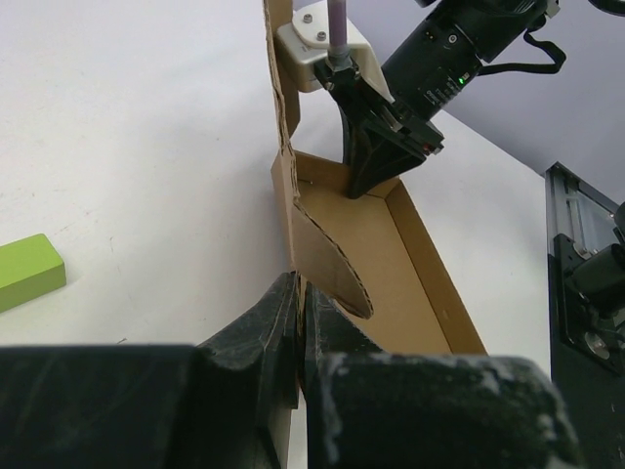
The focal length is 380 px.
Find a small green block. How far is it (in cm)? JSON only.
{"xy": [31, 264], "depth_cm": 20.2}
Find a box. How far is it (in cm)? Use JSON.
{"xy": [365, 249], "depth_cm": 33.5}
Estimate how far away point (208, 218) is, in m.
0.300
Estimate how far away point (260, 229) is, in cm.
31.4
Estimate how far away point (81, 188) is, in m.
0.271
